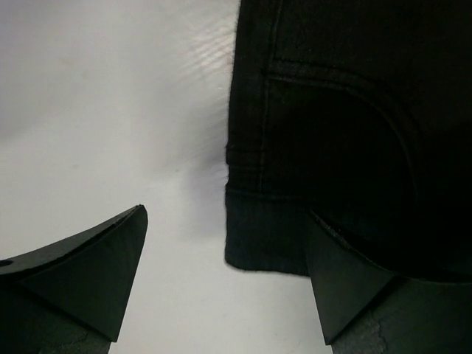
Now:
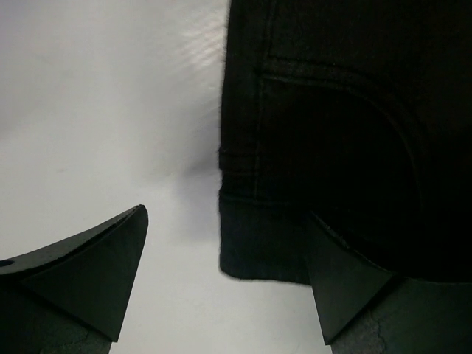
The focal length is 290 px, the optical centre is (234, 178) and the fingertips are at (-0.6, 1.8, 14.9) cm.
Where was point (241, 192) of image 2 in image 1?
[247, 186]
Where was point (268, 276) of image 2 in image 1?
[270, 268]
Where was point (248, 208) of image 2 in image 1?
[253, 201]
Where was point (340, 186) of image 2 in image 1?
[340, 181]
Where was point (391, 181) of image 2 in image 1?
[389, 176]
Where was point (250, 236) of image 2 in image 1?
[255, 229]
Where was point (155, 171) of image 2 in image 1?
[164, 167]
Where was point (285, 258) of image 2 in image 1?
[288, 249]
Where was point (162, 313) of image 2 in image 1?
[167, 308]
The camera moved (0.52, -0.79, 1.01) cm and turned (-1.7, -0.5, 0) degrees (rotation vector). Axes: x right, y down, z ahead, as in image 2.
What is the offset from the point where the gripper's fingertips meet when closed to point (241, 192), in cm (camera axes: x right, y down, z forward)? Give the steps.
In image 1: (247, 186)
Lens distortion: small
Corrected for the turn = (247, 186) rotated by (1.7, 0.5, 0) degrees = (250, 177)
Disparity in y = 177 - 192 = -15 px
Pixels from centre = 177 - 178 = -1 px
Depth = (focal length * move down - pixels from centre * move ahead) / disparity = (290 * (-0.79) - (-1) * 1.01) / (-15) = (-229.1 - (-1.01)) / (-15) = -228.09 / (-15) = 15.2 cm
Right of the camera = (x - centre x) * depth / focal length = (241 - 234) * 15.2 / 290 = 0.4 cm
Down from the camera = (y - centre y) * depth / focal length = (192 - 178) * 15.2 / 290 = 0.7 cm
From the fingertips = (right, down, depth) - fingertips = (0.4, 0.7, 15.2) - (-0.6, 1.8, 14.9) = (1.0, -1.1, 0.3) cm
Between the fingers? maybe
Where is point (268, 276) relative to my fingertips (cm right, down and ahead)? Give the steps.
In image 1: (270, 268)
Lens distortion: small
Corrected for the turn = (270, 268) rotated by (1.7, 0.5, 0) degrees = (272, 259)
Disparity in y = 259 - 276 = -17 px
Pixels from centre = 259 - 178 = 81 px
Depth = (focal length * move down - pixels from centre * move ahead) / disparity = (290 * (-0.79) - 81 * 1.01) / (-17) = (-229.1 - 81.81) / (-17) = -310.91 / (-17) = 18.3 cm
Right of the camera = (x - centre x) * depth / focal length = (268 - 234) * 18.3 / 290 = 2.1 cm
Down from the camera = (y - centre y) * depth / focal length = (276 - 178) * 18.3 / 290 = 6.2 cm
From the fingertips = (right, down, depth) - fingertips = (2.1, 6.2, 18.3) - (-0.6, 1.8, 14.9) = (2.7, 4.4, 3.4) cm
Between the fingers? no
